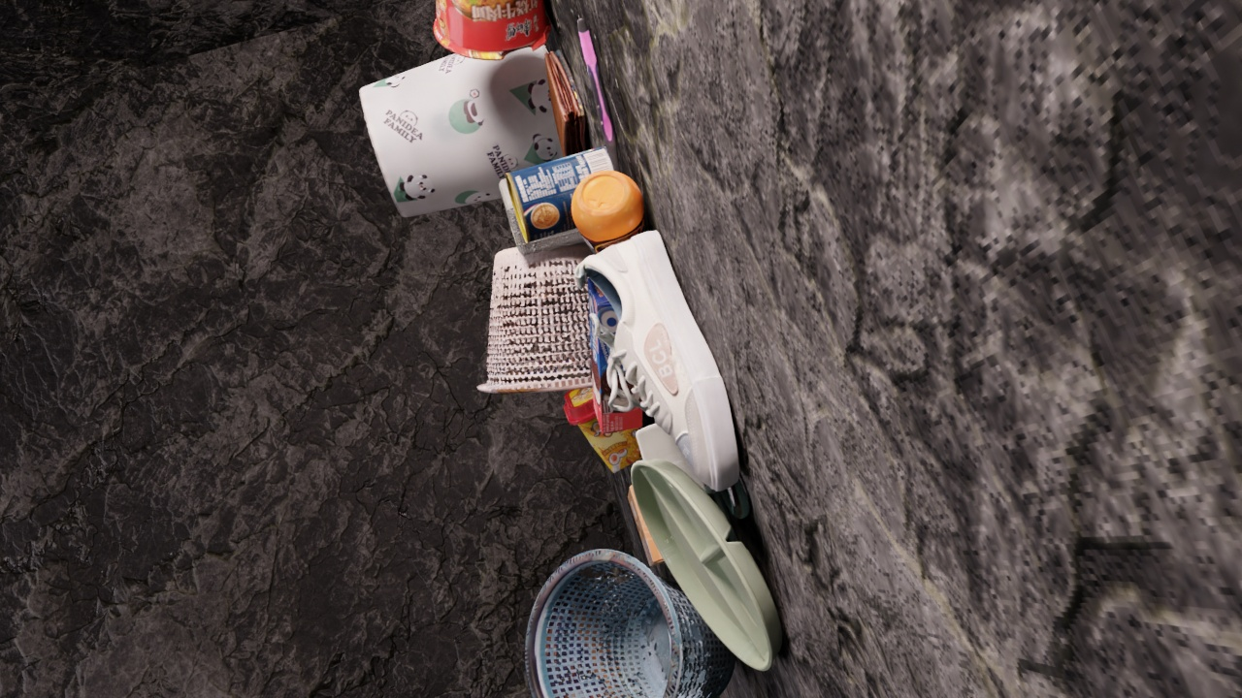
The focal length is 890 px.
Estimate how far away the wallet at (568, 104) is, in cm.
106.4
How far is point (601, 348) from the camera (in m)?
1.036
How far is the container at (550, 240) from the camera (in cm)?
114.6
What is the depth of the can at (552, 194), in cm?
93.3
